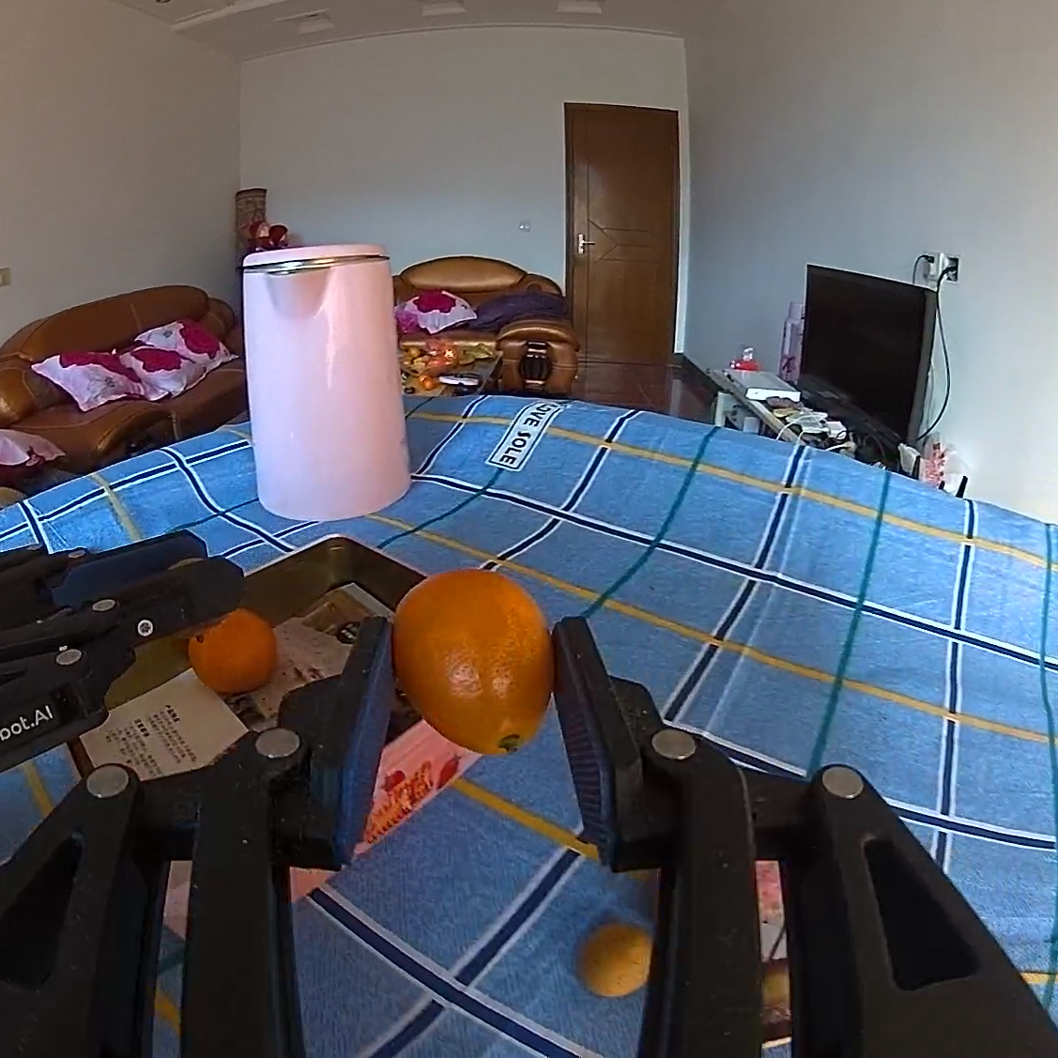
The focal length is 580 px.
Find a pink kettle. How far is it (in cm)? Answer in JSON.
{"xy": [318, 305], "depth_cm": 39.6}
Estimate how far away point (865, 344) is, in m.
1.439
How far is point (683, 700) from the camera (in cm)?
26.1
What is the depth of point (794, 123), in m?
1.959
